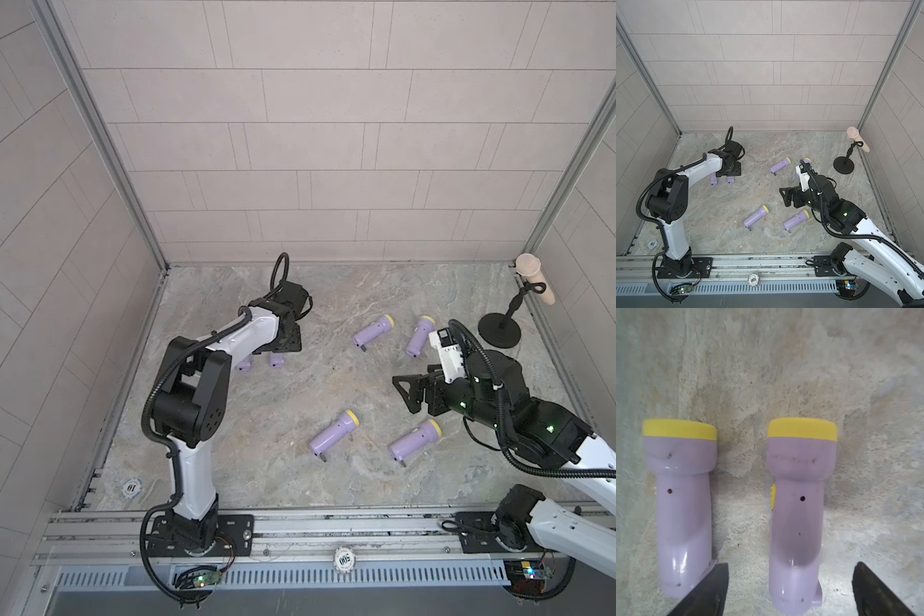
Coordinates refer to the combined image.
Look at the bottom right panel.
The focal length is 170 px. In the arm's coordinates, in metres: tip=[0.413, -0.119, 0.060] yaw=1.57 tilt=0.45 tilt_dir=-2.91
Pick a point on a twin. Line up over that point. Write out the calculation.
Twin: at (681, 509)
Spot straight below the gripper: (794, 553)
Gap right in the picture: about -0.078 m
Gap up in the picture: about 0.025 m
Picture right, in the arm's axes = (cos(yaw), sin(yaw)) = (cos(1.57), sin(1.57)) = (0.001, 1.000)
Picture up, in the arm's axes = (-sin(yaw), cos(yaw)) = (-1.000, 0.001)
Move = gap right * picture right + gap up * picture up = -0.078 * (0.001, 1.000) + 0.025 * (-1.000, 0.001) = (-0.025, -0.078) m
Goal = tip + move = (0.413, -0.119) + (-0.025, -0.078) = (0.388, -0.197) m
Length of the move = sqrt((-0.025)^2 + (-0.078)^2) = 0.082 m
Lined up before the move (within 0.02 m)? 0.082 >= 0.02, so no
